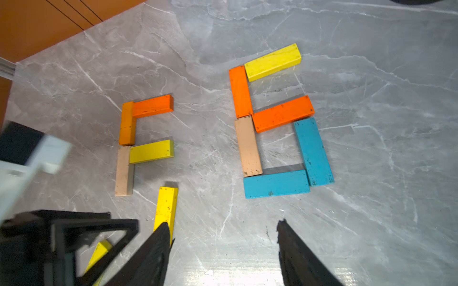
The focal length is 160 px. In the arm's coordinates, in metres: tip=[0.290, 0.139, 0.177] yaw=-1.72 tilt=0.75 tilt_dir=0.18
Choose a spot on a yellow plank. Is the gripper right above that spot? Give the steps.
Yellow plank: pixel (166, 207)
Where the gripper would land: (255, 200)
Error right in the image ≈ -0.151 m
Error up in the image ≈ -0.016 m
Image right, in the arm's axes = (cos(yaw), sin(yaw)) = (cos(-1.72), sin(-1.72)) = (-0.149, -0.989)
Image up, in the arm's axes = (-sin(yaw), cos(yaw)) = (0.989, -0.149)
Move = error right × image right + error up × image up = -0.151 × (-0.149, -0.989) + (-0.016) × (0.989, -0.149) = (0.007, 0.152) m
New position = tip + move = (0.290, 0.139) + (0.007, 0.152) = (0.297, 0.291) m
Distance to move = √(0.007² + 0.152²) = 0.152 m
Lined up (within 0.02 m)? 0.152 ≥ 0.02, so no
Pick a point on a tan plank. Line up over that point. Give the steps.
Tan plank: pixel (252, 168)
Where the gripper would land: (255, 200)
Error right in the image ≈ -0.003 m
Error up in the image ≈ 0.046 m
Image right, in the arm's axes = (cos(yaw), sin(yaw)) = (cos(-1.72), sin(-1.72)) = (-0.149, -0.989)
Image up, in the arm's axes = (-sin(yaw), cos(yaw)) = (0.989, -0.149)
Move = error right × image right + error up × image up = -0.003 × (-0.149, -0.989) + 0.046 × (0.989, -0.149) = (0.046, -0.004) m
New position = tip + move = (0.290, 0.139) + (0.046, -0.004) = (0.336, 0.135) m
Distance to move = √(0.046² + (-0.004)²) = 0.046 m
Lined up before the move (within 0.02 m)? 0.046 ≥ 0.02, so no
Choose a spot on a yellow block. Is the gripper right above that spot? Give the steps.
Yellow block: pixel (285, 58)
Where the gripper would land: (255, 200)
Error right in the image ≈ 0.058 m
Error up in the image ≈ 0.217 m
Image right, in the arm's axes = (cos(yaw), sin(yaw)) = (cos(-1.72), sin(-1.72)) = (-0.149, -0.989)
Image up, in the arm's axes = (-sin(yaw), cos(yaw)) = (0.989, -0.149)
Move = error right × image right + error up × image up = 0.058 × (-0.149, -0.989) + 0.217 × (0.989, -0.149) = (0.206, -0.090) m
New position = tip + move = (0.290, 0.139) + (0.206, -0.090) = (0.496, 0.049) m
Distance to move = √(0.206² + (-0.090)²) = 0.225 m
Lined up (within 0.02 m)? 0.225 ≥ 0.02, so no
